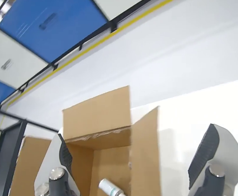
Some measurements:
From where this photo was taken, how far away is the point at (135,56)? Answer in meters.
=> 1.740 meters
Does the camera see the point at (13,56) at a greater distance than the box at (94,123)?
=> yes
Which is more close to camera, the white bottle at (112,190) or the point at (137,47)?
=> the white bottle at (112,190)
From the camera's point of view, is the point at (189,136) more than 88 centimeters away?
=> no
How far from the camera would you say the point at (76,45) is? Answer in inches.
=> 102.4 inches
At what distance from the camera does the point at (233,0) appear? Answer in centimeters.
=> 132.2 centimeters
